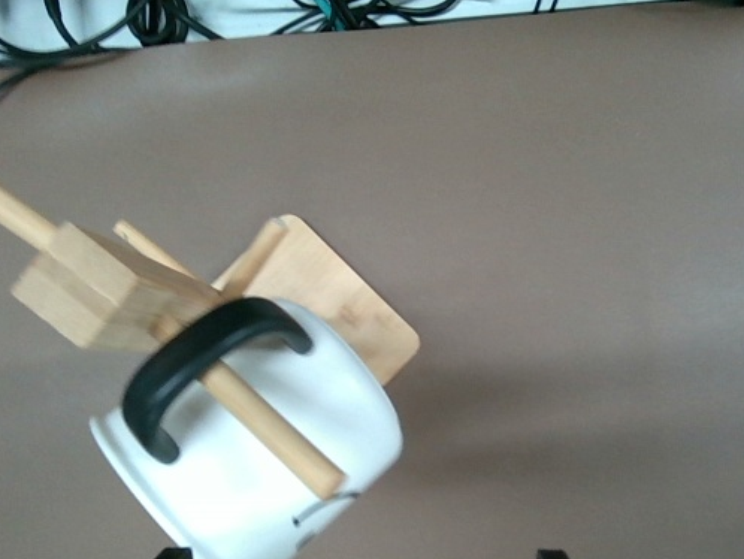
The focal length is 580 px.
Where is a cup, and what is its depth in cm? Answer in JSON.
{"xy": [206, 479], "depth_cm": 19.9}
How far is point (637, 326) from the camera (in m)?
0.50
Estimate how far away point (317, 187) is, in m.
0.50
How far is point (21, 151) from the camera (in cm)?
49.9
